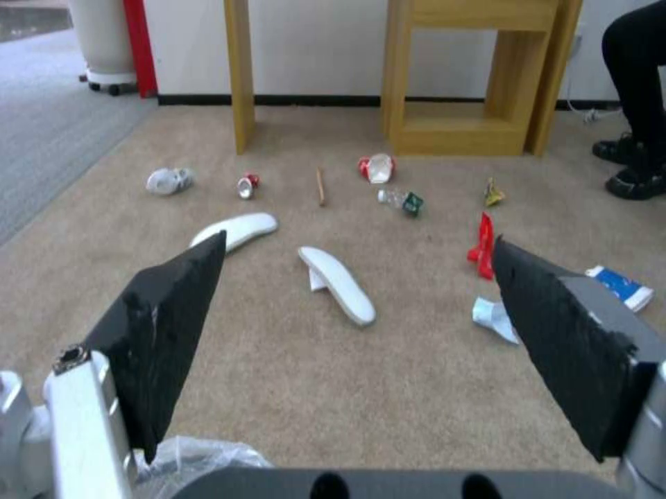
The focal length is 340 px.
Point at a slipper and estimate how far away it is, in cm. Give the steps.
Pixel: (329, 274)
Edge pixels: (299, 256), (375, 313)
Size in the image = √((375 - 299)² + (313 - 256)²) = 95 px
Physical size ≈ 22.3 cm
Distance = focal length × physical size / size in the image = 340 × 22.3 / 95 = 79.8 cm
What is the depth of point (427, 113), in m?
1.58
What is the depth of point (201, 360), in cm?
67.1
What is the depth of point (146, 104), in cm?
192.4
